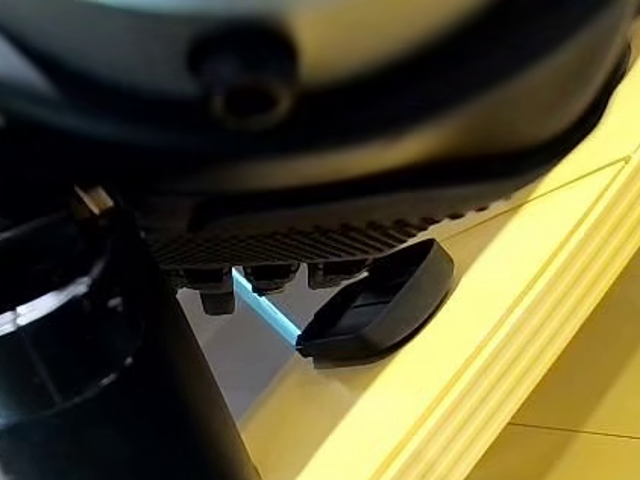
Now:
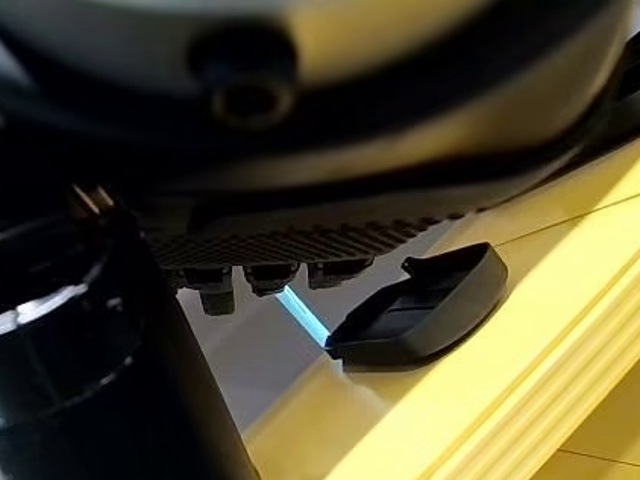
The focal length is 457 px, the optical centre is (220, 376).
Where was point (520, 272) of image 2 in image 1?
[466, 263]
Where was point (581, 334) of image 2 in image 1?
[519, 317]
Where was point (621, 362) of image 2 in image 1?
[557, 339]
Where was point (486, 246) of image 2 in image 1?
[431, 242]
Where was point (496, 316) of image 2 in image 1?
[446, 306]
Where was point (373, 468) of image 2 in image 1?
[346, 456]
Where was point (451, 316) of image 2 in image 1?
[406, 308]
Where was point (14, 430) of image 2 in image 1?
on the gripper
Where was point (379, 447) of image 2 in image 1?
[351, 436]
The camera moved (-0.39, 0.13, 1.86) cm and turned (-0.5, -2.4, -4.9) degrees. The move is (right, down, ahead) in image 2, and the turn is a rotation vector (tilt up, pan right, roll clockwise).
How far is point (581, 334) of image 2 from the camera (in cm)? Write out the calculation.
Same point in image 1: (519, 317)
Lens distortion: small
With the camera's turn undone = (519, 317) rotated by (0.5, 2.4, 4.9) degrees = (552, 339)
Disparity in x = 552 − 581 = -29 px
Pixels from centre = 552 − 220 = 332 px
Depth = (focal length × move right − pixels from centre × move ahead) ÷ disparity = (457 × (-0.39) − 332 × 1.86) ÷ (-29) = (-178.23 − 617.52) ÷ (-29) = -795.75 ÷ (-29) = 27.4 cm
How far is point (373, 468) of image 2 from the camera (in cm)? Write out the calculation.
Same point in image 1: (346, 456)
Lens distortion: small
With the camera's turn undone = (346, 456) rotated by (0.5, 2.4, 4.9) degrees = (359, 464)
Disparity in x = 359 − 373 = -14 px
Pixels from centre = 359 − 220 = 139 px
Depth = (focal length × move right − pixels from centre × move ahead) ÷ disparity = (457 × (-0.39) − 139 × 1.86) ÷ (-14) = (-178.23 − 258.54) ÷ (-14) = -436.77 ÷ (-14) = 31.2 cm
